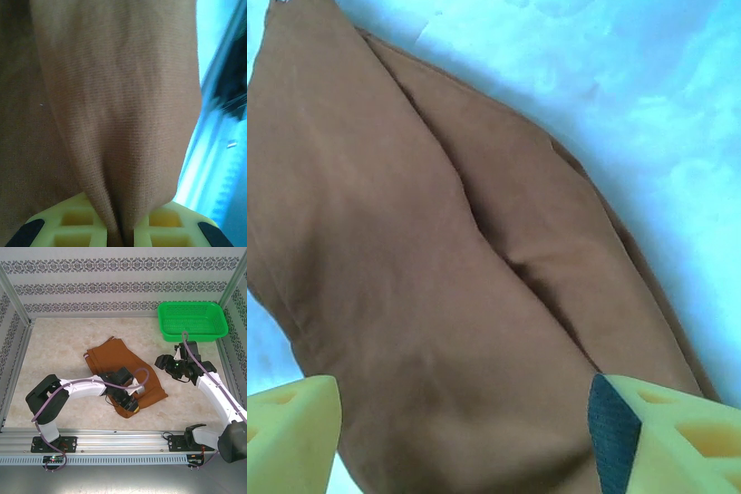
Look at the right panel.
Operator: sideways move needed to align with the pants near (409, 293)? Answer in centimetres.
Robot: Left by 3.6 centimetres
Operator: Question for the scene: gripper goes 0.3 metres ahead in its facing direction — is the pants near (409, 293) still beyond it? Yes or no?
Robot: No
